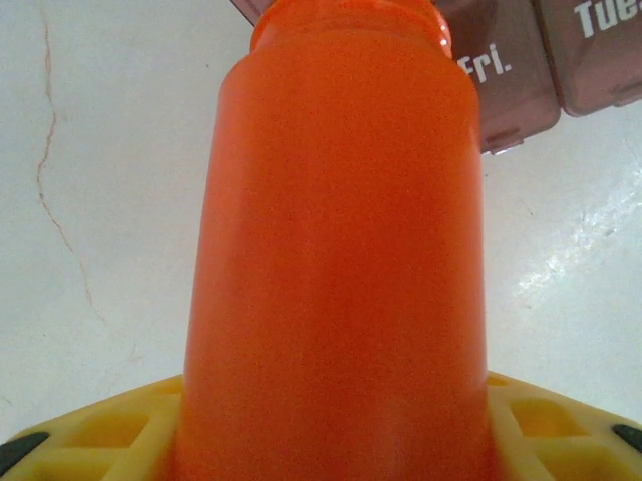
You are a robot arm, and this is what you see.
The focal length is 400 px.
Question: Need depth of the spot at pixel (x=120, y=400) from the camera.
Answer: 7.1 centimeters.

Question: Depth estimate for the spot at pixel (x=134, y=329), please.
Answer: 19.0 centimeters.

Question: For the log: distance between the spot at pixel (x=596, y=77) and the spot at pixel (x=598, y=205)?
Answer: 4.6 centimeters.

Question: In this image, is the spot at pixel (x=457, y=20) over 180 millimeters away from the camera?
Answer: No.

